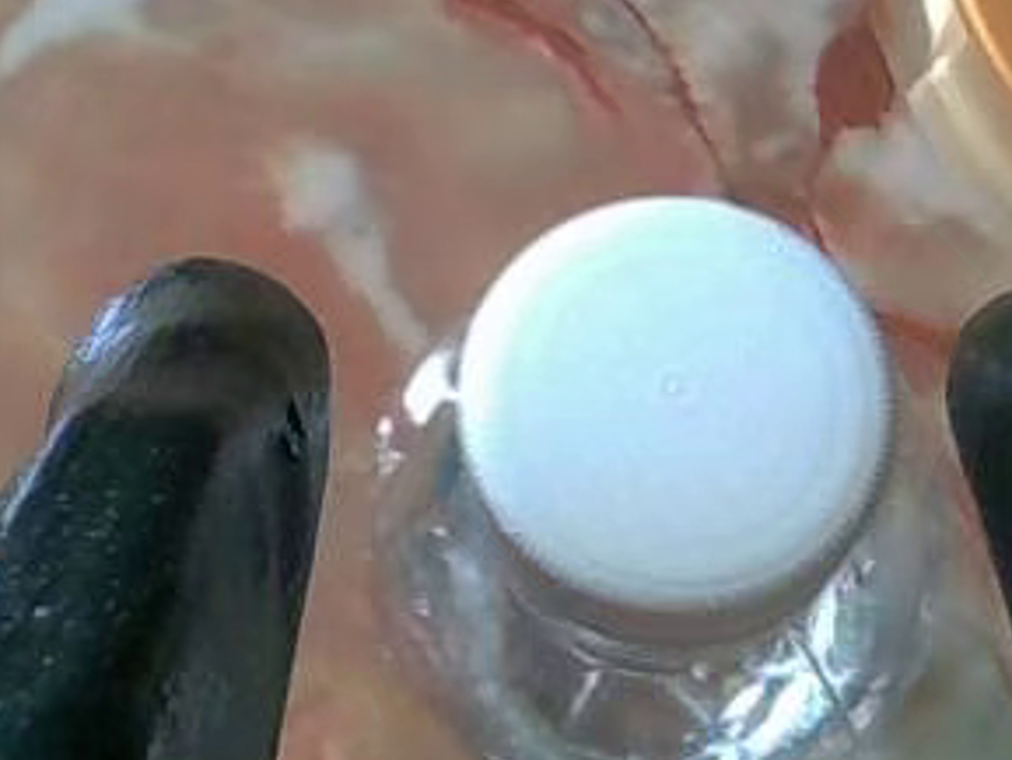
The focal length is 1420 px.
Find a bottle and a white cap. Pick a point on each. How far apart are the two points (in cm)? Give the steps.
Bottle: at (667, 523), depth ≈ 7.9 cm
White cap: at (674, 369), depth ≈ 8.4 cm
Difference across the image ≈ 0.8 cm
Depth difference = 8.4 − 7.9 = 0.5 cm
Distance = √(difference across the image² + depth difference²) = √(0.8² + 0.5²) = 0.9 cm
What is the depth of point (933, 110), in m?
0.197
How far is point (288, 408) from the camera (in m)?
0.094
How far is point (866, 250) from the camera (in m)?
0.230
